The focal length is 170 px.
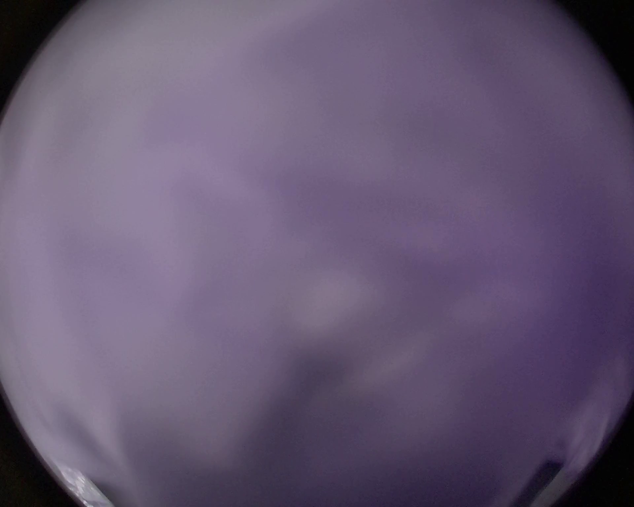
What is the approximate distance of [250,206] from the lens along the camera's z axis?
85 mm

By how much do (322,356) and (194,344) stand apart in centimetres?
7.9

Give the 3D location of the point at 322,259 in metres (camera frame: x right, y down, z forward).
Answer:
(0.003, 0.003, 0.084)

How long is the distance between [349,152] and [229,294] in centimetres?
9.9

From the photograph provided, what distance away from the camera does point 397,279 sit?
0.08 m

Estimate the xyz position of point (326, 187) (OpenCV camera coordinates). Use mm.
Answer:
(4, -34, 84)

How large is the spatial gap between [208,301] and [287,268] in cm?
5.0

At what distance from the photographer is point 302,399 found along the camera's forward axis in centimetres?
8.4

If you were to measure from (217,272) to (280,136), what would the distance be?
3.24 inches

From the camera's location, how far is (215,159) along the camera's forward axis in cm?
8.3

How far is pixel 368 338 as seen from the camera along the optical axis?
0.274ft

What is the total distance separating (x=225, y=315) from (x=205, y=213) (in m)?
0.06

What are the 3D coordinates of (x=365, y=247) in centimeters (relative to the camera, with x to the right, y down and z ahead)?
(2.4, -0.4, 8.4)

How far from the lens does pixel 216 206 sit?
84 mm

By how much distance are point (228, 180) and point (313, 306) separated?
3.24 inches

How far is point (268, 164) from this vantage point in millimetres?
84

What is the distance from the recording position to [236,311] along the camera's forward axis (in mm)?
85

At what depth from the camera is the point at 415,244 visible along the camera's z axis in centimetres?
8.2
